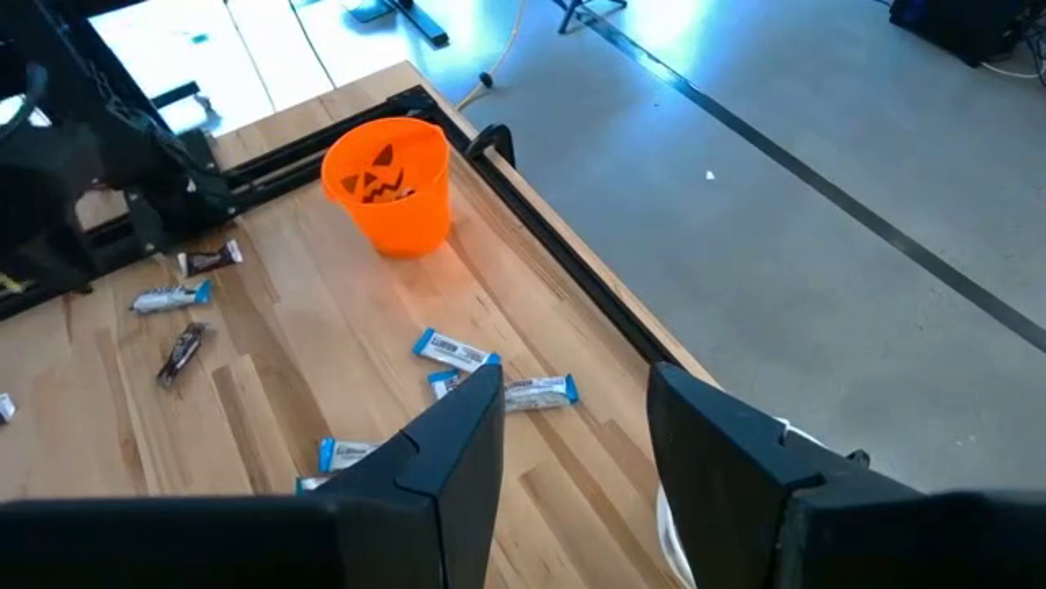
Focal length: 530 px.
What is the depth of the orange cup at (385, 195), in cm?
65.1
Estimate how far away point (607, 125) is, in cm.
211.6
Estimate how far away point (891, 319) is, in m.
1.573
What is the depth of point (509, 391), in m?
0.549
